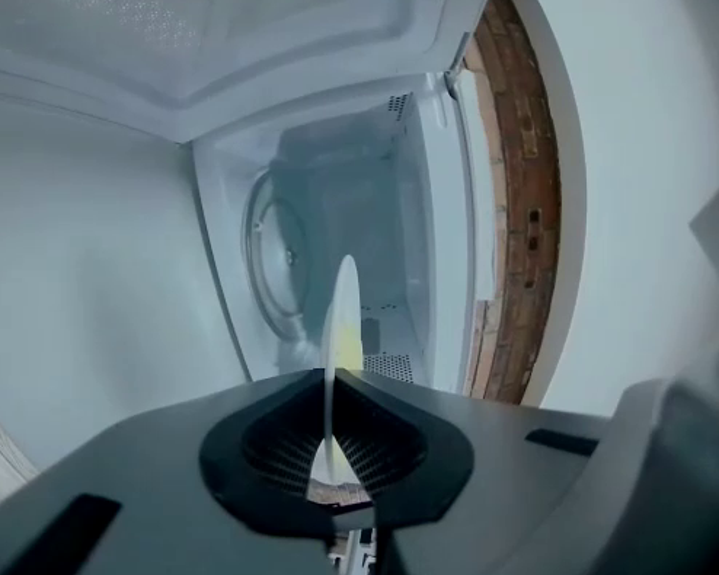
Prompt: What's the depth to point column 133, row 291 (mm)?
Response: ~117 mm

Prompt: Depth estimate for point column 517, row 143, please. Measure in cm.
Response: ~44.6 cm

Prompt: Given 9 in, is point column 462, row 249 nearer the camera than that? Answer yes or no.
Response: yes

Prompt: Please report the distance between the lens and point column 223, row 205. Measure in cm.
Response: ~16.5 cm

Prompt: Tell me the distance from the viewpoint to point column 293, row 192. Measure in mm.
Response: ~317 mm

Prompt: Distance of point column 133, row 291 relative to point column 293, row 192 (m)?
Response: ~0.264 m

